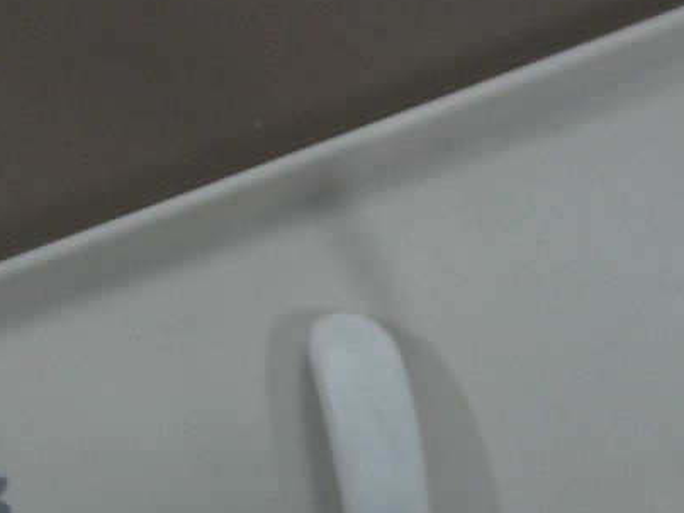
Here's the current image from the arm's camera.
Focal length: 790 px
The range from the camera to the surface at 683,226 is 15.7 cm.
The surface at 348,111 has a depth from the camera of 15.5 cm.
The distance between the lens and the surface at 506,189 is 15.6 cm.
